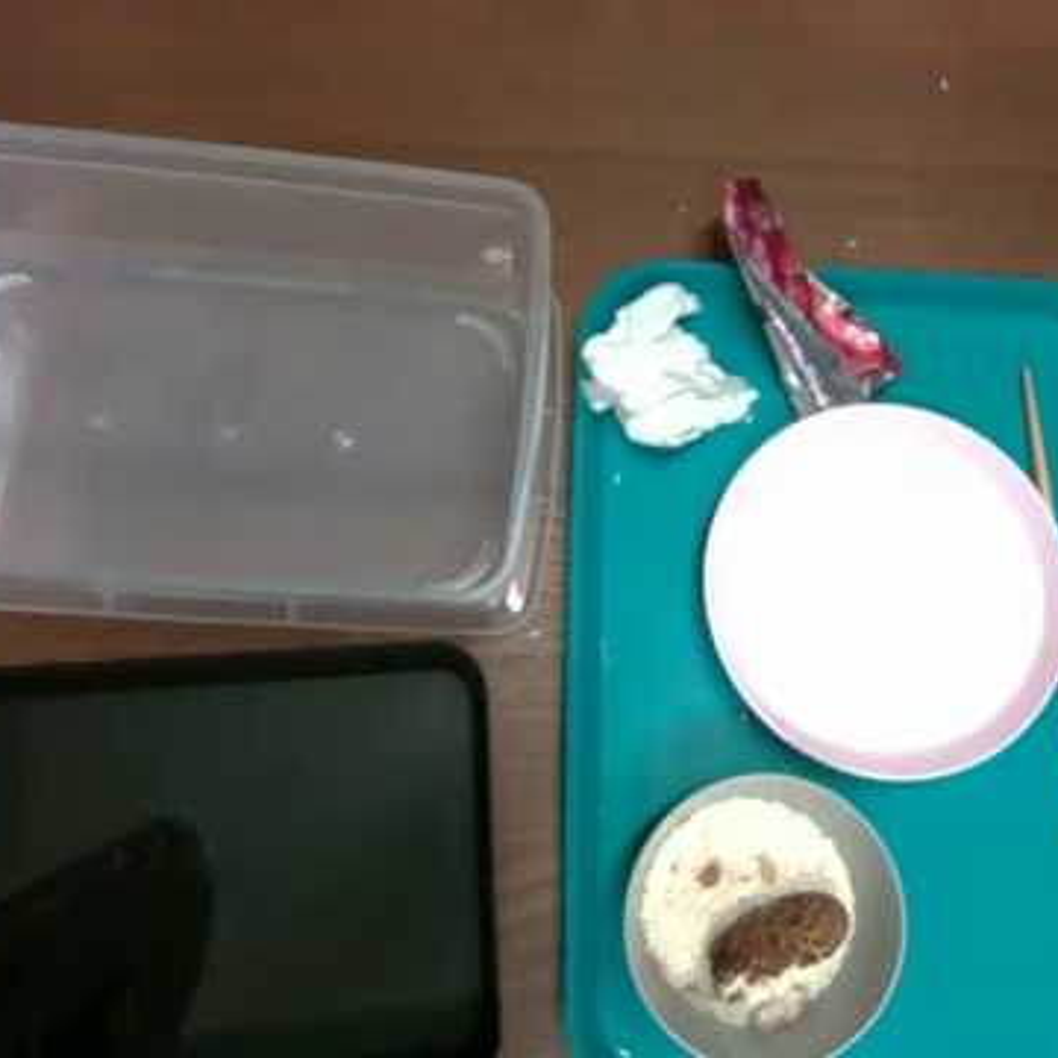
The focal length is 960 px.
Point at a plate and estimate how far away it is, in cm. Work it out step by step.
Pixel: (891, 589)
Opposite edges: (889, 407), (889, 780)
Size in the image = 780 - 407 = 373 px
True size: about 18.4 cm
Distance = focal length * true size / size in the image = 960 * 18.4 / 373 = 47.4 cm
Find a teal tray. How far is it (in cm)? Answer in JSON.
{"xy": [624, 736], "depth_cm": 45.9}
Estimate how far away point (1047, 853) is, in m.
0.466
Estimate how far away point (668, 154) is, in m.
0.539
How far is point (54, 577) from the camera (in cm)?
36.1
